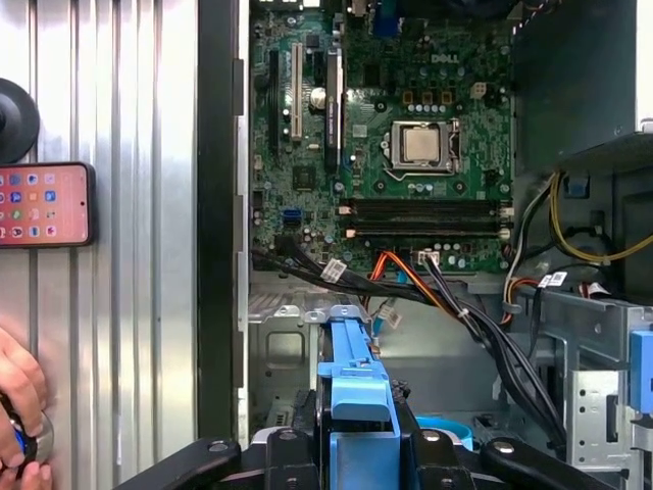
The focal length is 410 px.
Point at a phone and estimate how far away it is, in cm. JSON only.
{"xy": [46, 198], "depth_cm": 37.3}
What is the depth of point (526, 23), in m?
0.366
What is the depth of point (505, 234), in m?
0.367
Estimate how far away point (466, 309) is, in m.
0.325
